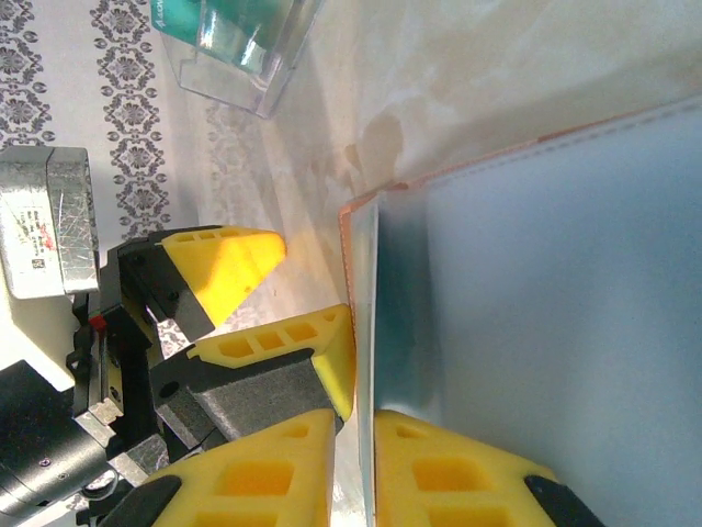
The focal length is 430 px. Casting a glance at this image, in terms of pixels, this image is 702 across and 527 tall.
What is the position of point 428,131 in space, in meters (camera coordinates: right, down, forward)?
(0.021, -0.037, 0.115)

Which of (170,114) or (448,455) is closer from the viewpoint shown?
(448,455)

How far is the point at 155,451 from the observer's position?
0.468 feet

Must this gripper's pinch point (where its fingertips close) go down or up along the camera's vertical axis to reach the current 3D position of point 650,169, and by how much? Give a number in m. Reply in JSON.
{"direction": "up", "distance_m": 0.050}

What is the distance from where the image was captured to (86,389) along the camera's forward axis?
141 millimetres

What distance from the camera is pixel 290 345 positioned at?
144 millimetres

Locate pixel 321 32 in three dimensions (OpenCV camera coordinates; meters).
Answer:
(-0.011, -0.092, 0.167)

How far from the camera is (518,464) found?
0.066 m

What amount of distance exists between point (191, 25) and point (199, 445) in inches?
7.50

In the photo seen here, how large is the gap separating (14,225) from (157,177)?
55.8 cm

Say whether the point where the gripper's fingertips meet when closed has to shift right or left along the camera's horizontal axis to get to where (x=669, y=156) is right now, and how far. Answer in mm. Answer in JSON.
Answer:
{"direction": "right", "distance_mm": 44}

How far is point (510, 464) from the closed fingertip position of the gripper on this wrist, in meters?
0.036

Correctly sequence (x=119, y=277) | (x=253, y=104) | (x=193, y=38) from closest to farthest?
(x=119, y=277), (x=193, y=38), (x=253, y=104)

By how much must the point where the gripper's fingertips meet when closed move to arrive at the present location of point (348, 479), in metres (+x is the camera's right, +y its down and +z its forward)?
(-0.002, 0.063, 0.107)

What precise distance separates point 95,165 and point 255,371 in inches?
23.58

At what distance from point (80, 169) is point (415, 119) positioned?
0.101 m

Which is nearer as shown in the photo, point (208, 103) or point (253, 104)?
point (253, 104)

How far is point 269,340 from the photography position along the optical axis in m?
0.149

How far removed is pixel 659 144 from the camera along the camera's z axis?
61 mm

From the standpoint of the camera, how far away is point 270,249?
0.789ft

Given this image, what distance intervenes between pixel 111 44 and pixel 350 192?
59.5 centimetres

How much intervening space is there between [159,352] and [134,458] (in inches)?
2.29

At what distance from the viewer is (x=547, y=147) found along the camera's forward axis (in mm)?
79

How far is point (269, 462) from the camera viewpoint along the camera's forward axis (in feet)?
0.229

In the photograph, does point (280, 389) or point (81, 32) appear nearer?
point (280, 389)

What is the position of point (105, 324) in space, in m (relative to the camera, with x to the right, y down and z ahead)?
(-0.098, 0.022, 0.171)

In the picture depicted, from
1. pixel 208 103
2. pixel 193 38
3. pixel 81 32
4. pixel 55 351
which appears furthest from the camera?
pixel 81 32
